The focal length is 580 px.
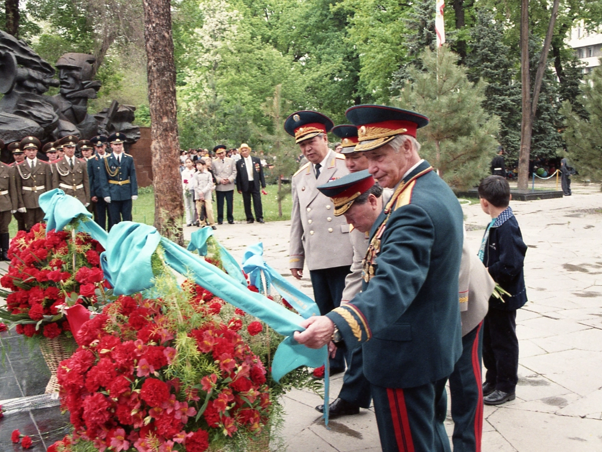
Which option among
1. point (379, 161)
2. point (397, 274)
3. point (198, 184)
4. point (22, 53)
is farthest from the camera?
point (22, 53)

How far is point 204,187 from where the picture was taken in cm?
1470

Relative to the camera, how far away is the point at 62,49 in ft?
101

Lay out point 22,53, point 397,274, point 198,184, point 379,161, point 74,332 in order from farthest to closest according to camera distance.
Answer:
point 22,53, point 198,184, point 74,332, point 379,161, point 397,274

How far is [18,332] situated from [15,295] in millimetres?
253

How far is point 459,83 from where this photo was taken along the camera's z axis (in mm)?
12444

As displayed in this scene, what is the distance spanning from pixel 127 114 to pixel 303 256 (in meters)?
22.5

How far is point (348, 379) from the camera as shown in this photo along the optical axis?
3.99 meters

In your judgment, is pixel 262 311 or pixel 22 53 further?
pixel 22 53

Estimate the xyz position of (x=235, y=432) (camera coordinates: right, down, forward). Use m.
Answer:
(-0.28, 0.89, 2.52)

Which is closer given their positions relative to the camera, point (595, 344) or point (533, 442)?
point (533, 442)

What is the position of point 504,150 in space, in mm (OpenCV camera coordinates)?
(9197, -3394, 26219)

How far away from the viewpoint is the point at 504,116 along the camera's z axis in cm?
2586

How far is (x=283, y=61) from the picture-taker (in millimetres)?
33409

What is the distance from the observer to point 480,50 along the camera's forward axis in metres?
25.8

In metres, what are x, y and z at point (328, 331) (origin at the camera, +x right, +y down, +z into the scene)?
(0.10, 0.37, 2.07)

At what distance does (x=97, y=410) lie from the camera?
2.29 m

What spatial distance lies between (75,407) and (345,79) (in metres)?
34.7

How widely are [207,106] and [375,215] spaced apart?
25.9 metres

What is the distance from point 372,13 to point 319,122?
26.2 metres

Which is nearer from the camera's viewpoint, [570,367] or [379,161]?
[379,161]

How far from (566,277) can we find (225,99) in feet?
87.8

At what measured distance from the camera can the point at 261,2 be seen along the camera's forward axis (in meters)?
40.9
